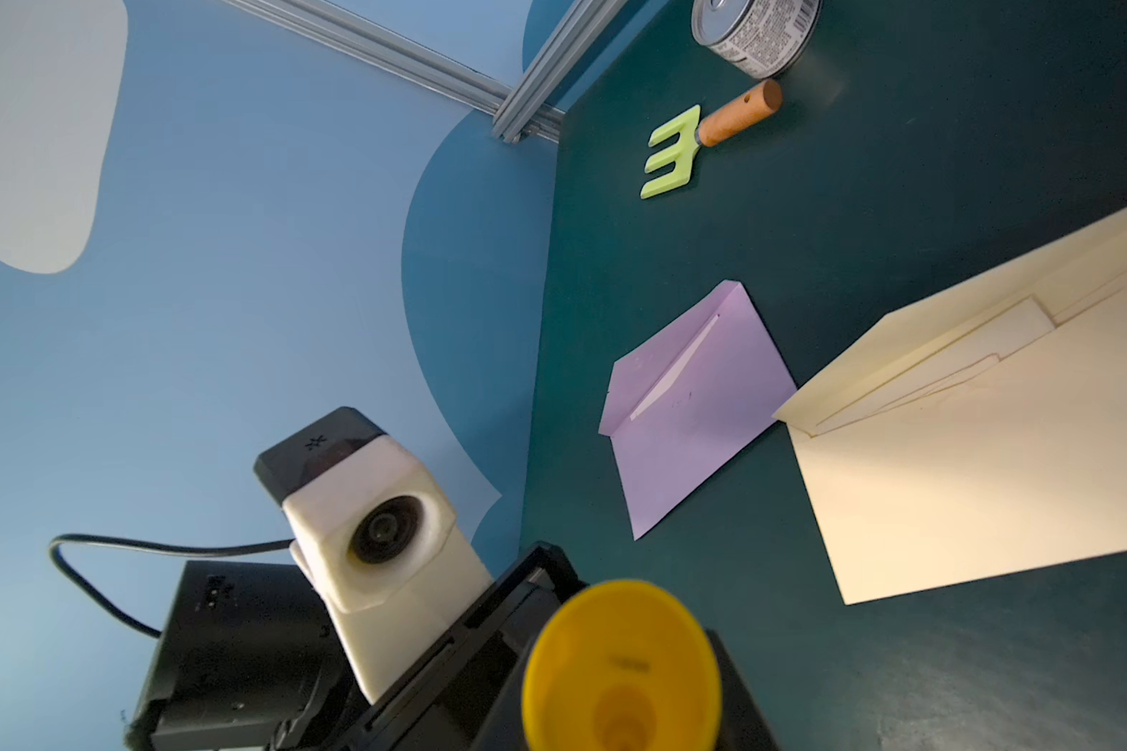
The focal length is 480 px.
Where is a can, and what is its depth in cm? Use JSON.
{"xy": [755, 23], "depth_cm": 34.5}
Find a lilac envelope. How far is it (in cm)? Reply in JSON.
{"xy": [702, 385], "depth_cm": 41.6}
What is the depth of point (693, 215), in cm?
45.8
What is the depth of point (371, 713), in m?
0.137
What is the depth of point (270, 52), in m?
0.588
